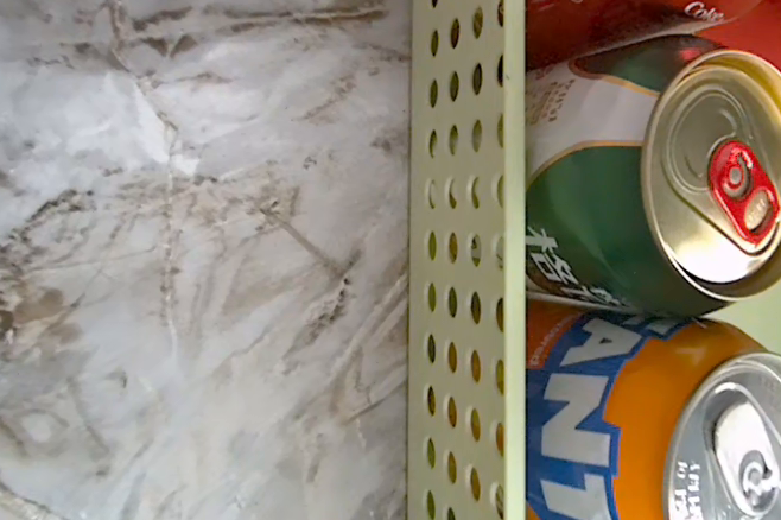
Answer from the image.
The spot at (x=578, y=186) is 0.097 metres above the table.
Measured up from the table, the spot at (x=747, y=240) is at 0.116 metres.
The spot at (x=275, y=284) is 0.000 metres above the table.
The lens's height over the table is 0.246 metres.
